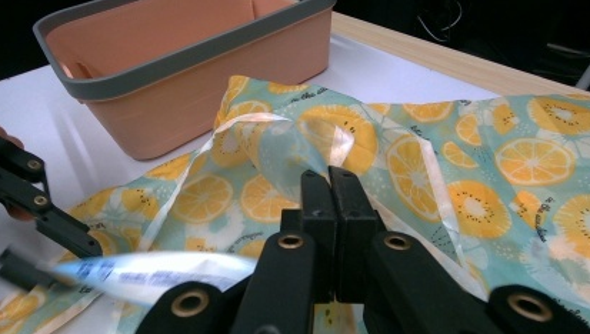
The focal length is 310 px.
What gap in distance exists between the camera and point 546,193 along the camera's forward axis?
21.5 cm

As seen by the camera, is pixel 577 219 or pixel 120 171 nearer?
pixel 577 219

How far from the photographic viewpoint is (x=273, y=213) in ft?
0.740

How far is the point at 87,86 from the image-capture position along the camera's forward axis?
21.9cm

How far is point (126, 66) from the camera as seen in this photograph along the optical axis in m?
0.372

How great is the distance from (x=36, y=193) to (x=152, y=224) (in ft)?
0.223

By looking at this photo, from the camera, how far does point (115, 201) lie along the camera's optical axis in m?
0.221

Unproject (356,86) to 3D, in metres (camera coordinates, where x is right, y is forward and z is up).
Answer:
(0.068, 0.346, 0.090)

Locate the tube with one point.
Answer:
(156, 271)

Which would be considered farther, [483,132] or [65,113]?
[65,113]

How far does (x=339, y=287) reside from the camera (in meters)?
0.079

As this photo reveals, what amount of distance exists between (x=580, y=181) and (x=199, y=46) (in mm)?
295

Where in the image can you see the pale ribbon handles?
(257, 119)

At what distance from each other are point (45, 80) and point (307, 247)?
1.643 ft

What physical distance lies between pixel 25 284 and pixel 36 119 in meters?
0.266

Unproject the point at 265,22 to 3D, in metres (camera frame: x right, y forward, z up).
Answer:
(-0.027, 0.274, 0.128)

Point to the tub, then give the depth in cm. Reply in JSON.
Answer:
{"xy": [206, 76], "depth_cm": 26.8}

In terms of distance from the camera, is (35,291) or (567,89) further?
(567,89)

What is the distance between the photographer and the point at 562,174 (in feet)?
0.726

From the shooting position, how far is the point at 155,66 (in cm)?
23.0
